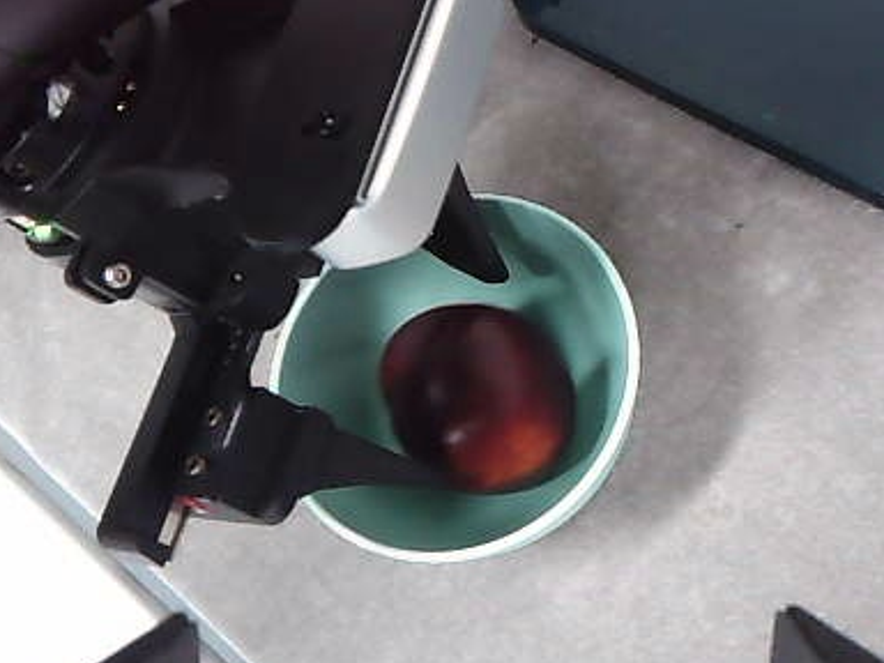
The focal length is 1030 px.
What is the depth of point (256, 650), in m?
0.370
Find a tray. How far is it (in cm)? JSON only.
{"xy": [882, 8], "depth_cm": 36.8}
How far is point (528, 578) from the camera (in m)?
0.348
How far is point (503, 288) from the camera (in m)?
0.361
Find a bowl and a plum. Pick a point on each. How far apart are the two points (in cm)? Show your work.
Bowl: at (583, 307), depth: about 33.9 cm
Plum: at (479, 401), depth: about 30.0 cm
Gap across the image: about 4.6 cm
Depth gap = 33.9 - 30.0 = 3.9 cm
Distance = sqrt(gap across the image^2 + depth gap^2) = sqrt(4.6^2 + 3.9^2) = 6.0 cm
